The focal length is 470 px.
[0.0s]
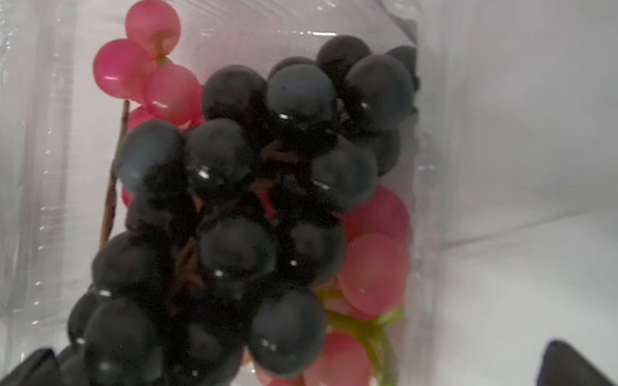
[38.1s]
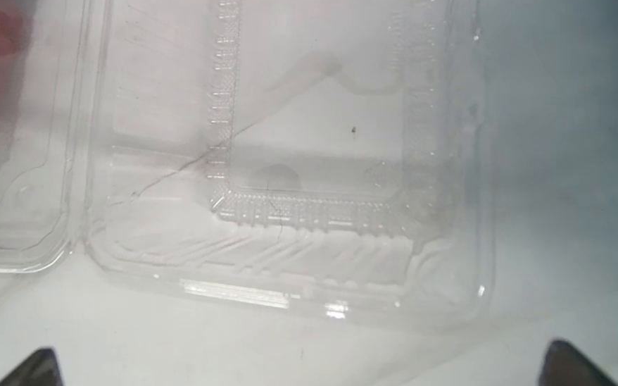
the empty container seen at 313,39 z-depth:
19.9 cm
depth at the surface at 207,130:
21.2 cm
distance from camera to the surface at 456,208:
18.0 cm
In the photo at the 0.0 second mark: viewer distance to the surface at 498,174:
14.2 cm
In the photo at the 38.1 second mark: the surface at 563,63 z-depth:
17.0 cm
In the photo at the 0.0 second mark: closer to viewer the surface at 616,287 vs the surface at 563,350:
the surface at 563,350
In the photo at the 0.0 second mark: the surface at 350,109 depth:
12.5 cm
